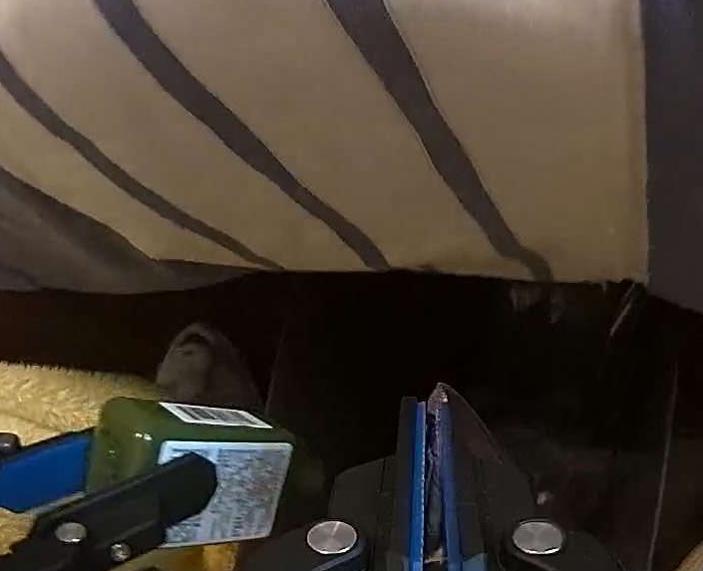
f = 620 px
true distance the spot at pixel 654,405 to the spot at pixel 201,486 ... 19.2 cm
estimated depth of the spot at pixel 479,38 ... 9.4 cm
the spot at pixel 10,211 depth (from camera) ... 22.3 cm
depth difference (the spot at pixel 654,405 farther than the spot at pixel 201,486) ... 8.3 cm
the spot at pixel 176,189 or the spot at pixel 209,314 nearer camera ... the spot at pixel 176,189
distance from camera to the spot at pixel 209,483 ... 16.3 cm
